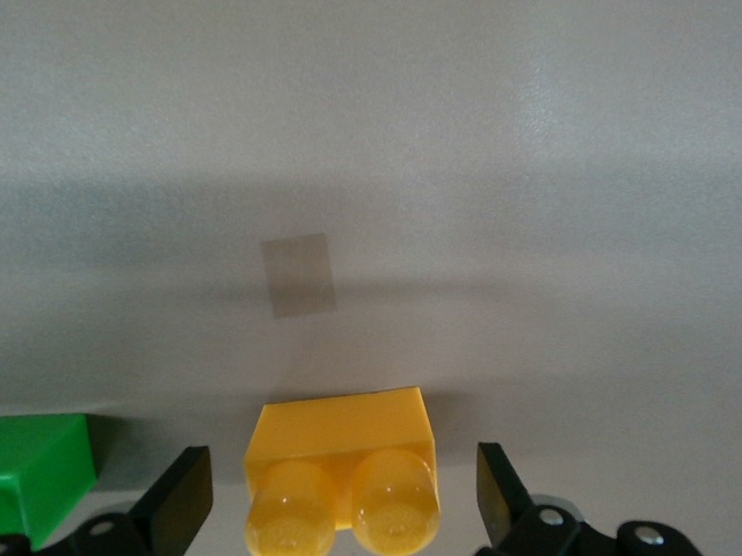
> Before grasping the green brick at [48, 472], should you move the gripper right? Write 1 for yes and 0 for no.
0
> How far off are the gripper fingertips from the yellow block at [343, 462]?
1.4 centimeters
